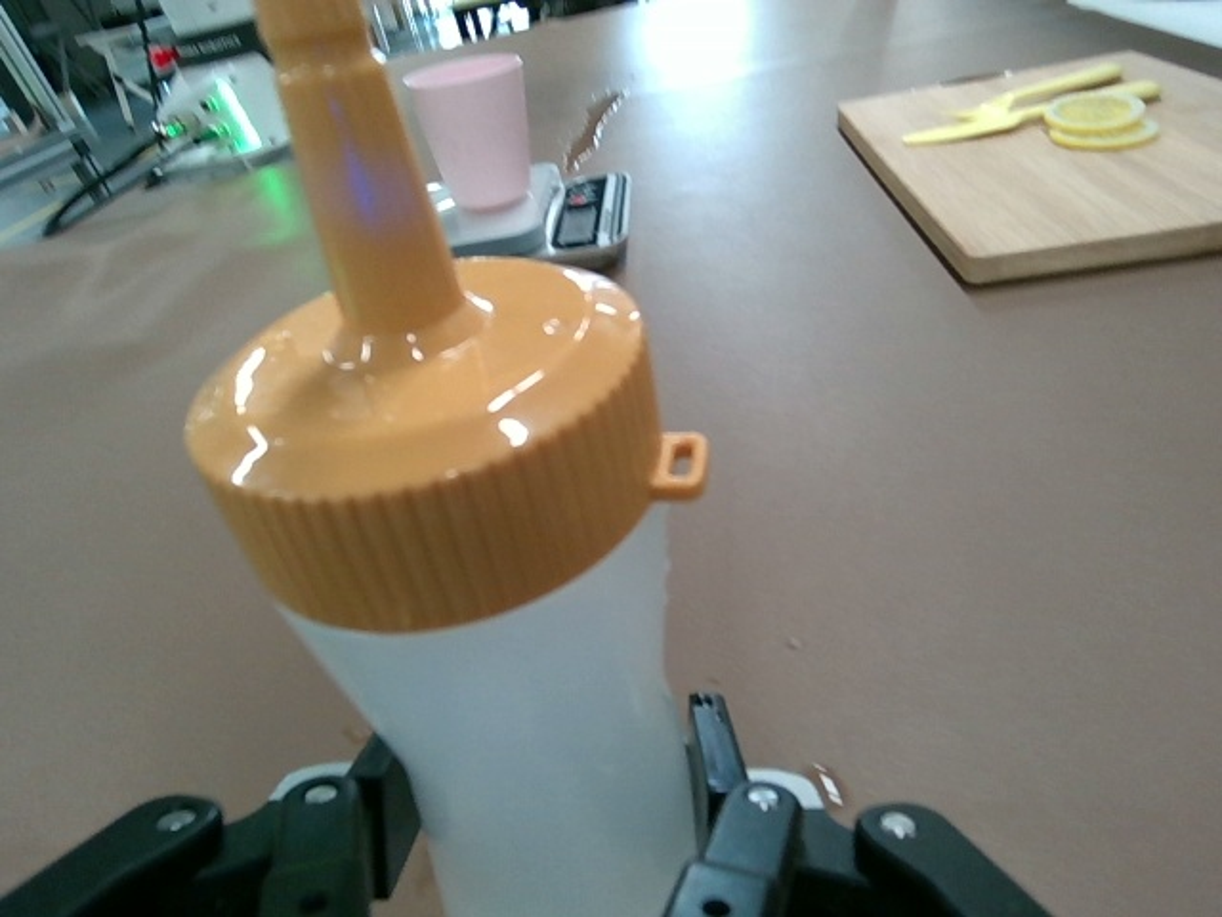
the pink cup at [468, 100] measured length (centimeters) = 10
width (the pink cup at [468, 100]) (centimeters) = 7
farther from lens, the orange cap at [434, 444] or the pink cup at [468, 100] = pink cup
